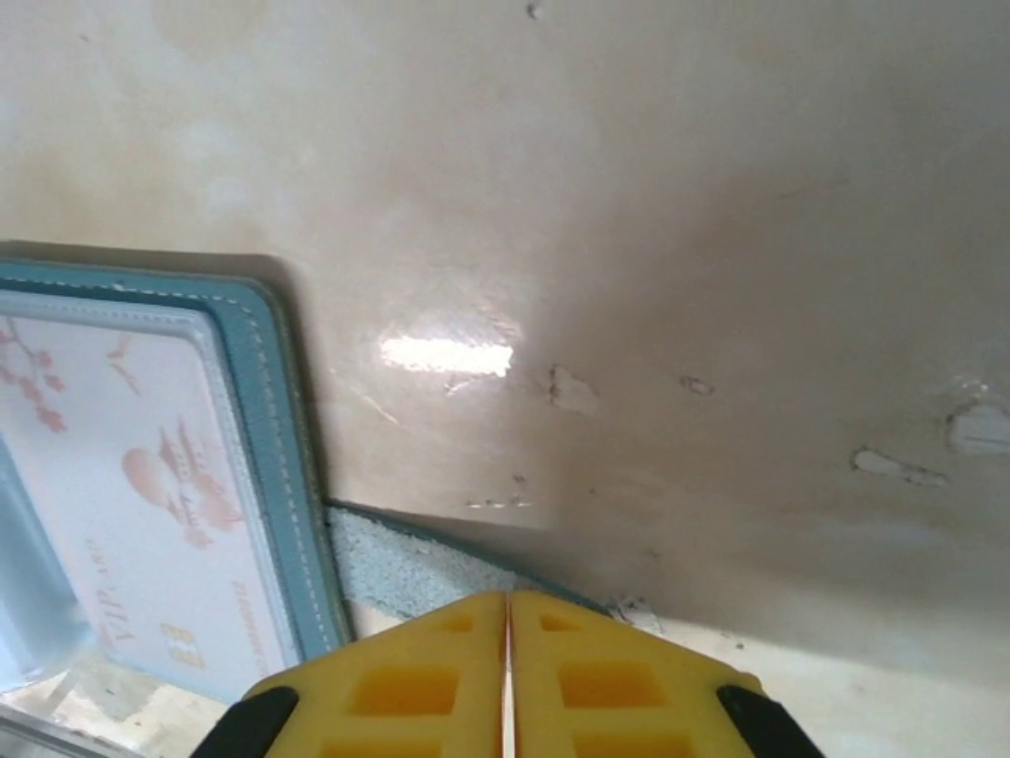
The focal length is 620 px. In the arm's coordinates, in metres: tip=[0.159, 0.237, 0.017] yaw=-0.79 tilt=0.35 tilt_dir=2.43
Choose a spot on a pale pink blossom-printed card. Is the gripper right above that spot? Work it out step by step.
Pale pink blossom-printed card: at (117, 414)
Spot straight below the gripper: (530, 574)
Offset right in the image ≈ -0.071 m
Offset up in the image ≈ 0.022 m
Image right, in the arm's axes = (cos(yaw), sin(yaw)) = (cos(-0.79), sin(-0.79)) = (0.704, -0.710)
Image up, in the arm's axes = (-sin(yaw), cos(yaw)) = (0.710, 0.704)
Move = offset right * image right + offset up * image up = -0.071 * (0.704, -0.710) + 0.022 * (0.710, 0.704) = (-0.034, 0.066) m
New position = tip + move = (0.159, 0.237) + (-0.034, 0.066) = (0.125, 0.303) m
Distance to move = sqrt((-0.034)^2 + 0.066^2) = 0.074 m
Lined up (within 0.02 m)? 0.074 >= 0.02, so no
